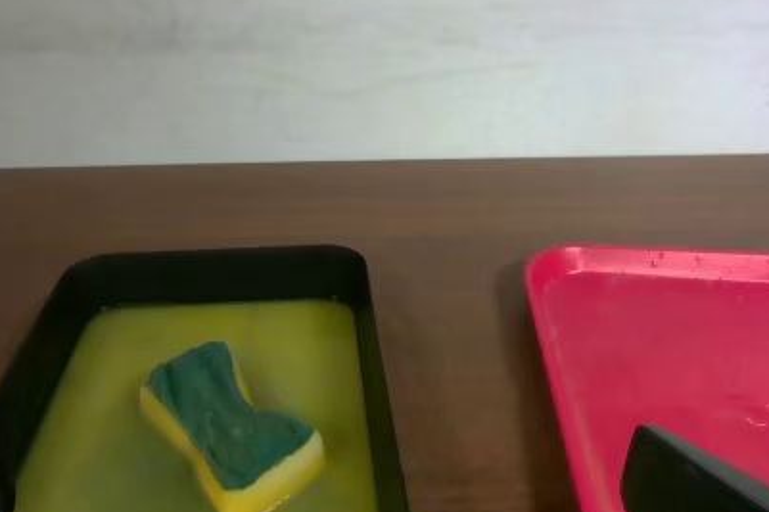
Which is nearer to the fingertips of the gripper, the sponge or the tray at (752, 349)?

The sponge.

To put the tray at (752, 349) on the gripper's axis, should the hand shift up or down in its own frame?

Down.

